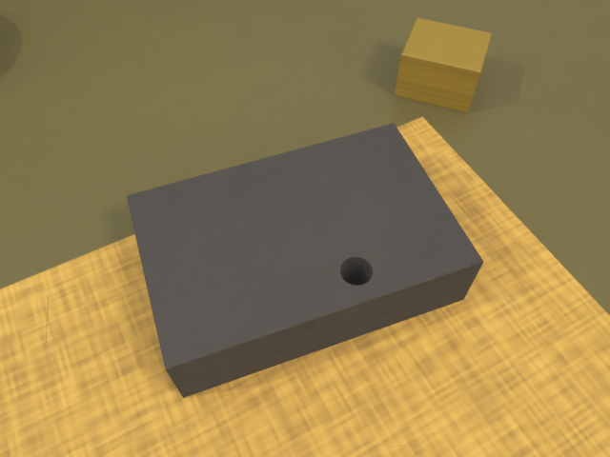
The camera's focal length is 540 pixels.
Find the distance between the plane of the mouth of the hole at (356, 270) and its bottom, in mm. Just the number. 22
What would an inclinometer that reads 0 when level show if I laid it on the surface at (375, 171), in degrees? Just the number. 0
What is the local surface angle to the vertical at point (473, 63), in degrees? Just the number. 90
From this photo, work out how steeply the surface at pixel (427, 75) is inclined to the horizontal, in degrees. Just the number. 90
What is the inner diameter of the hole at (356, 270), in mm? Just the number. 14
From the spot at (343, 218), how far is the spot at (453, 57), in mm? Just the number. 134
